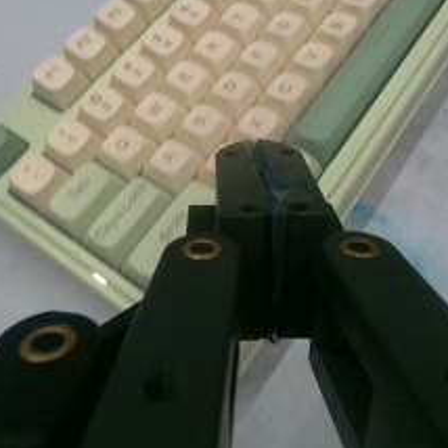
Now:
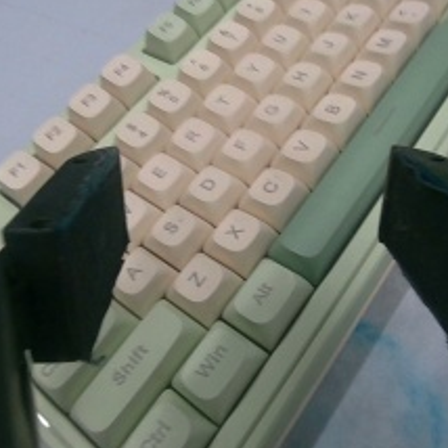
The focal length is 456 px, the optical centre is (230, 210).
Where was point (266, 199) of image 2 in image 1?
[282, 97]
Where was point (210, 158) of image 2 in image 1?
[230, 64]
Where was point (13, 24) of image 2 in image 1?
out of view
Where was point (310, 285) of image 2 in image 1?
[320, 166]
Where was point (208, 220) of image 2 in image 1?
[231, 115]
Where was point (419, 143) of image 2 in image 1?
[406, 60]
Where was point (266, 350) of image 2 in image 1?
hidden
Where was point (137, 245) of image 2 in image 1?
[169, 137]
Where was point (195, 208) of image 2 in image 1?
[219, 105]
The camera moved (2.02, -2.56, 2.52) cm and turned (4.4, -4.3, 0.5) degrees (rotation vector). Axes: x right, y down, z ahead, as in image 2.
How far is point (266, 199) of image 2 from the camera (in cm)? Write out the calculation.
Match in image 1: (282, 97)
Lens distortion: small
Without the rotation = (282, 97) rotated by (-4.4, 4.3, -0.5) degrees = (315, 132)
Shift in y = 132 - 199 = -67 px
Pixels from centre = 132 - 210 = -78 px
Depth = (focal length * move down - pixels from centre * move ahead) / shift = (456 * (-2.56) - (-78) * 2.52) / (-67) = (-1167.36 - (-196.56)) / (-67) = -970.8 / (-67) = 14.5 cm
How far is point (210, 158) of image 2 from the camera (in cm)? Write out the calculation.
Match in image 1: (230, 64)
Lens distortion: small
Without the rotation = (230, 64) rotated by (-4.4, 4.3, -0.5) degrees = (263, 101)
Shift in y = 101 - 158 = -57 px
Pixels from centre = 101 - 210 = -109 px
Depth = (focal length * move down - pixels from centre * move ahead) / shift = (456 * (-2.56) - (-109) * 2.52) / (-57) = (-1167.36 - (-274.68)) / (-57) = -892.68 / (-57) = 15.7 cm
